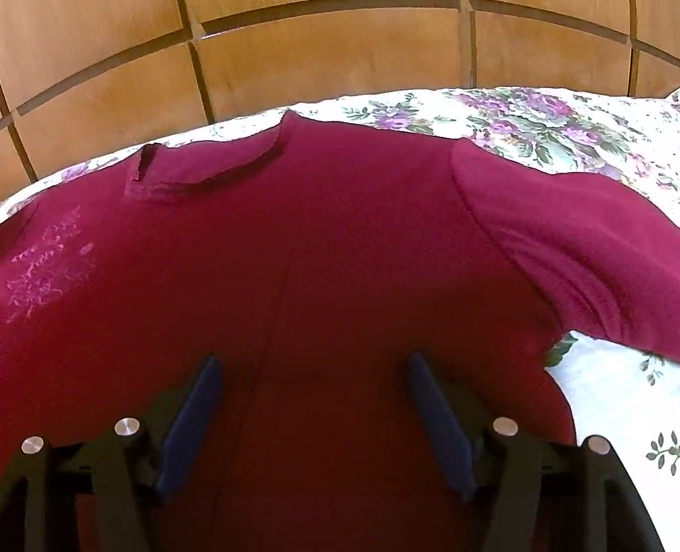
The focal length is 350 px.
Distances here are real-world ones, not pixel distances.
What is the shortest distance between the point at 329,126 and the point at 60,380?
0.789ft

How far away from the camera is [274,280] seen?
15.1cm

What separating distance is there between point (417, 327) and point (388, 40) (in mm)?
449

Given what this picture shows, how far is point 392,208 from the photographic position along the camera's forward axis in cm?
17.5

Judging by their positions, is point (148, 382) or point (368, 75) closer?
point (148, 382)

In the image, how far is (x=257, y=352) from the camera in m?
0.127

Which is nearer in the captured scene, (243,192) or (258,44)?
(243,192)

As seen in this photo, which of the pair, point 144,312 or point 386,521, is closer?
point 386,521

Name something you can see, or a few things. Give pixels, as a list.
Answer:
- floral bedspread (655, 421)

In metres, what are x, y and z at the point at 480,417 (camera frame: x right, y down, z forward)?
(0.037, 0.036, 0.080)

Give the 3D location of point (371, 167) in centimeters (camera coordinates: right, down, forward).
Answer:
(1.9, -6.5, 20.2)

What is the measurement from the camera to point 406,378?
115 millimetres

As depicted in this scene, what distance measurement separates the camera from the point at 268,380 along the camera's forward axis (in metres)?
0.119

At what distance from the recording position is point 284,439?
0.104 meters

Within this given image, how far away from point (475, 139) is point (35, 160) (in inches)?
27.79

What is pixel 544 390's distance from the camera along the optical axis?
10.3cm

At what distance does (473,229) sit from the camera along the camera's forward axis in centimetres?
16.0

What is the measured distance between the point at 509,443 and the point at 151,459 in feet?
0.274
